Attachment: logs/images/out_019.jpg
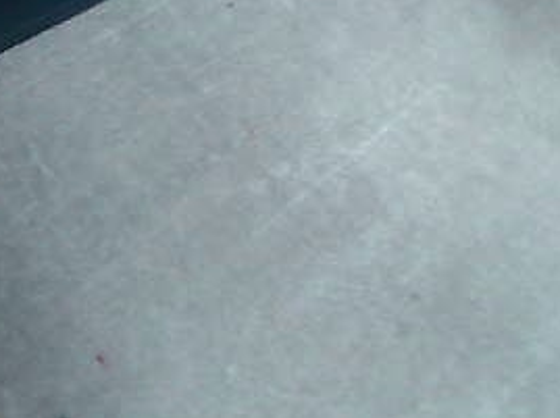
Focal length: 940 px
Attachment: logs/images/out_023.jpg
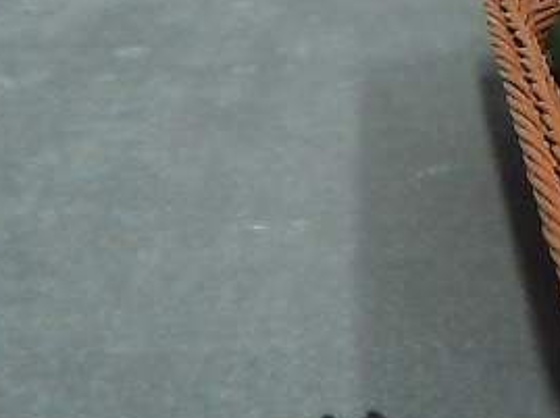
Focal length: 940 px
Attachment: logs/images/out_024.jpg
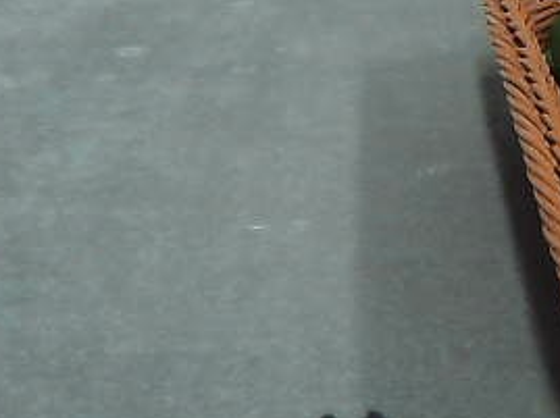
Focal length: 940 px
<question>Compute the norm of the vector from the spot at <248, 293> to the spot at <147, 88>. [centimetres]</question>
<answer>19.3</answer>
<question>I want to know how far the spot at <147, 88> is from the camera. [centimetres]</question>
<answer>49.8</answer>
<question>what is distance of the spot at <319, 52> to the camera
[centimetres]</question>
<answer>51.8</answer>
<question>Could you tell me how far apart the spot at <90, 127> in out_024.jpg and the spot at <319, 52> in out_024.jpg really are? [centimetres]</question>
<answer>13.3</answer>
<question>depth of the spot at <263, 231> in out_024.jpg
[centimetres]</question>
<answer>37.3</answer>
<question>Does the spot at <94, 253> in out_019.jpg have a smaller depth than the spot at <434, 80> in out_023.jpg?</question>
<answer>yes</answer>
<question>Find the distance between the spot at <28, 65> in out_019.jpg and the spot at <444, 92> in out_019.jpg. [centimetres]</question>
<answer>17.8</answer>
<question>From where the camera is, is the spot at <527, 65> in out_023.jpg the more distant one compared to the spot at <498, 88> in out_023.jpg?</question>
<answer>no</answer>
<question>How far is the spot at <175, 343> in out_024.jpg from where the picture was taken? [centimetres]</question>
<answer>32.0</answer>
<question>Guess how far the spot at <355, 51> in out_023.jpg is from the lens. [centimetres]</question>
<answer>51.7</answer>
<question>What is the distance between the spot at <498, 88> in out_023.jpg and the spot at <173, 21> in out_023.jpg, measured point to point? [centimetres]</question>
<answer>22.0</answer>
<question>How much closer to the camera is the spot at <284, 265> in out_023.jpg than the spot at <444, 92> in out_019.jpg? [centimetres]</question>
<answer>6.7</answer>
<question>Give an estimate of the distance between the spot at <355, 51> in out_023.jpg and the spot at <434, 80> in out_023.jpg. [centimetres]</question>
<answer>5.9</answer>
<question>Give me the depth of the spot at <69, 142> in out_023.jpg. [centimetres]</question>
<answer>45.4</answer>
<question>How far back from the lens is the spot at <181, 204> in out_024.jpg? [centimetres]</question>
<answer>39.6</answer>
